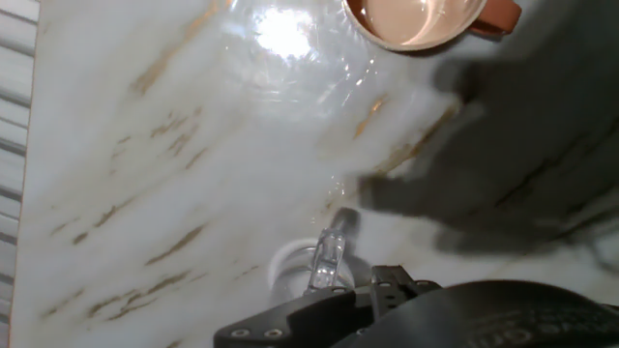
Prompt: Would you say the point at (114, 116) sits under 25 cm away from the camera? True or false?
Response: False

Prompt: Tell me the distance between the camera and the point at (481, 186).
Response: 37.1 cm

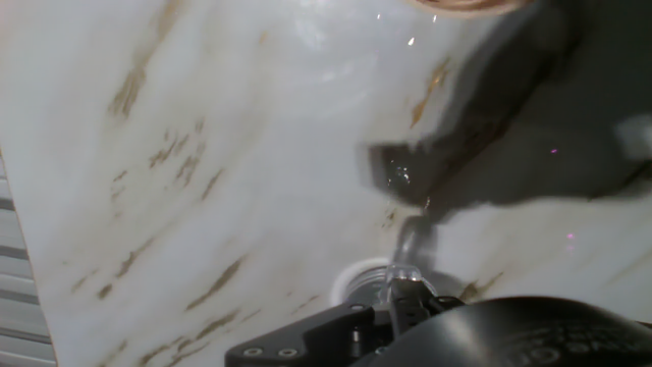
Prompt: Would you say the point at (338, 23) sits under 13 cm away from the camera? True or false?
Response: False

Prompt: Tell me the distance between the camera and the point at (615, 300).
Response: 31.7 cm

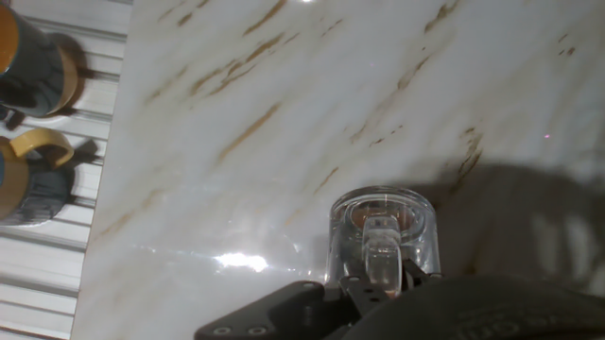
Prompt: Would you say the point at (108, 189) sits under 20 cm away from the camera? True or false?
Response: False

Prompt: Tell me the distance between the camera and the point at (204, 19).
Response: 46.6 cm

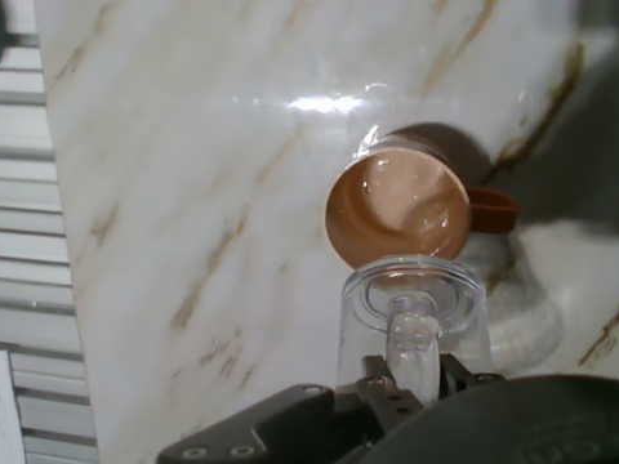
Prompt: Would you say the point at (617, 142) sits under 80 cm away from the camera? True or false?
Response: True

Prompt: Tell me the distance between the camera and the point at (26, 248).
Response: 50.6 cm

